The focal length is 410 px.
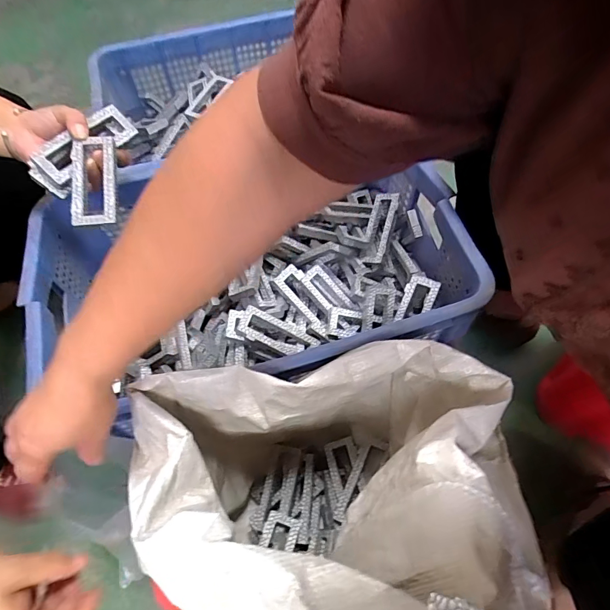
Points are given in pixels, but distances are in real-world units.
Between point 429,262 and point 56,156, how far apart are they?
483mm

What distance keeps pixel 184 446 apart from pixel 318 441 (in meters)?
0.282

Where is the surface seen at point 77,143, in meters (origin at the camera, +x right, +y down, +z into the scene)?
(-0.242, -0.170, 0.457)

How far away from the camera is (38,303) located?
0.479 metres

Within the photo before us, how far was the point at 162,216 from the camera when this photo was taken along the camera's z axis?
0.259 metres

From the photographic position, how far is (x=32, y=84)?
1062 mm

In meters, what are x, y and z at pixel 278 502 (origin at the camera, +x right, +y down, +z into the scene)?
(-0.036, 0.276, 0.556)

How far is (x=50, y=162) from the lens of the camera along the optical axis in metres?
0.456

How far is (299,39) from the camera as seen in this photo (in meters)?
0.211

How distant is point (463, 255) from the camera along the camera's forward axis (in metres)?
0.525

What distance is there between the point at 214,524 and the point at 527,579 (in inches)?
8.34

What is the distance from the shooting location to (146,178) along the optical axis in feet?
1.944

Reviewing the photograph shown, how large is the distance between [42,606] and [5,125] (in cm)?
48.3

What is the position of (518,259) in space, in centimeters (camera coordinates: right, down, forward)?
(12.4, -2.5, 24.0)

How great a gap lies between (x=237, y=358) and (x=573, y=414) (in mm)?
521

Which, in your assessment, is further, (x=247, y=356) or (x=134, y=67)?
(x=134, y=67)

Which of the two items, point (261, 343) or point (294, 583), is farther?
point (261, 343)

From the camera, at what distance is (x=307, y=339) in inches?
23.04

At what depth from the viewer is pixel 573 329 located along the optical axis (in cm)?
21.1

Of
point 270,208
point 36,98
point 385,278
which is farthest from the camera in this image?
point 36,98

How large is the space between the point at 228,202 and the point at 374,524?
273 mm

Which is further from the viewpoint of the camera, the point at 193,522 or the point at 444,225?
the point at 444,225

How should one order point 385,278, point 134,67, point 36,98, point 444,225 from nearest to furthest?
point 444,225 → point 385,278 → point 134,67 → point 36,98
